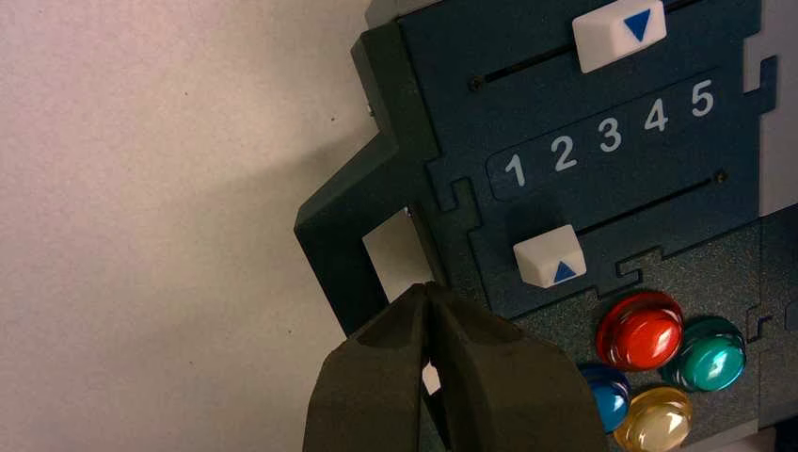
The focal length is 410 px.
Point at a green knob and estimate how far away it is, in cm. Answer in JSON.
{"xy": [708, 364], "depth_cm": 15.0}
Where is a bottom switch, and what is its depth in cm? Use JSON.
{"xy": [550, 256], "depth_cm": 11.8}
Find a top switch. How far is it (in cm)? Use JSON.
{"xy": [619, 28], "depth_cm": 9.6}
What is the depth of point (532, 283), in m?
0.12
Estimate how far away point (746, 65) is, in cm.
11.9
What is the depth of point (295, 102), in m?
0.18
